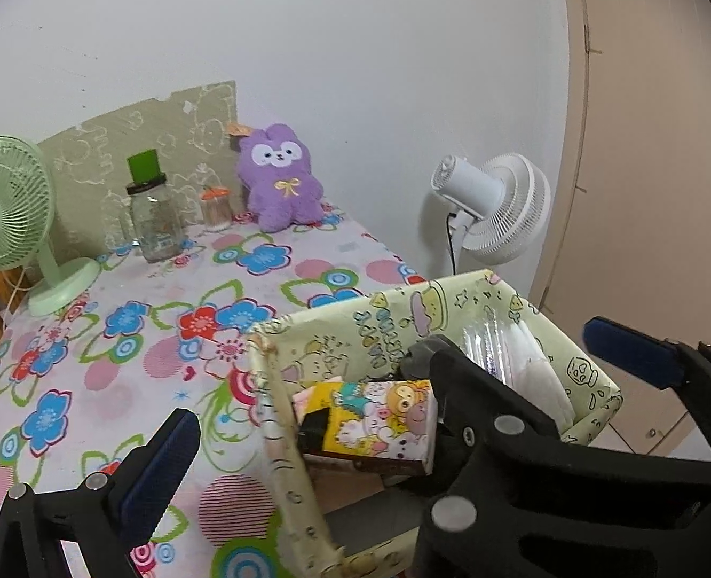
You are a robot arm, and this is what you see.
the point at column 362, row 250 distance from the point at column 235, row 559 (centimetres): 42.2
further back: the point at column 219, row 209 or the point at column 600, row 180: point at column 600, row 180
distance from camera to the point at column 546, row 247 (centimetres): 112.6
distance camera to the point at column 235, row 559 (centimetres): 15.0
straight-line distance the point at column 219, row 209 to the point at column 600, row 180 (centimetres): 110.9
